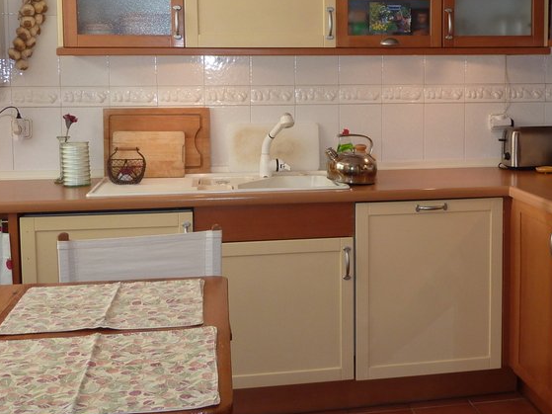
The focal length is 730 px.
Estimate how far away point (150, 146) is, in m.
3.099
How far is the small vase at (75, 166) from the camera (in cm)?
291.4
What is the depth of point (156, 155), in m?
3.099
